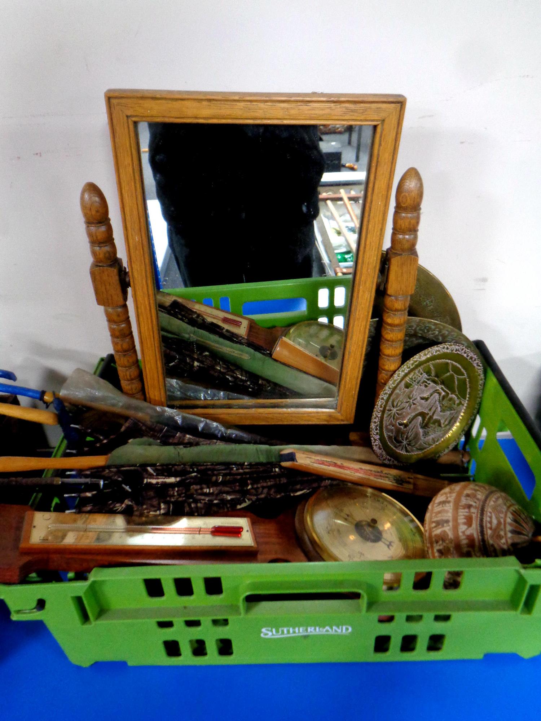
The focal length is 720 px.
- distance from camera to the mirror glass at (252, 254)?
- around 88 centimeters
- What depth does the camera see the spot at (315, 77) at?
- around 84 centimeters
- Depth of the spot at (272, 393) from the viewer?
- around 91 centimeters
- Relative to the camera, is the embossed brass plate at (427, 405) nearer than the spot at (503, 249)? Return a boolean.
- true
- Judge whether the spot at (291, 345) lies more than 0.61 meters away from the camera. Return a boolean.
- true
